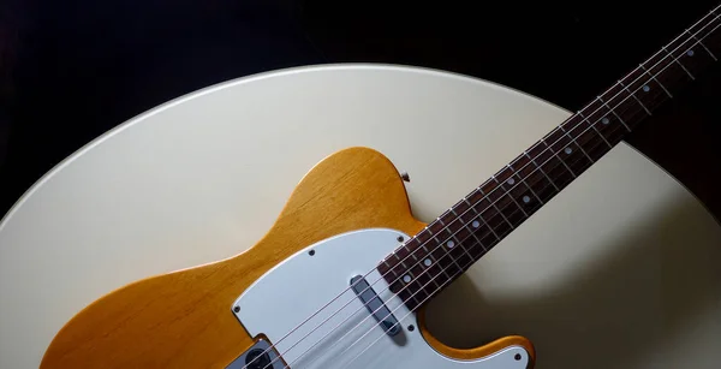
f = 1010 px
(1) how long the fret near <475, 222> is? Answer in centimeters. Just the number.
Solution: 5.2
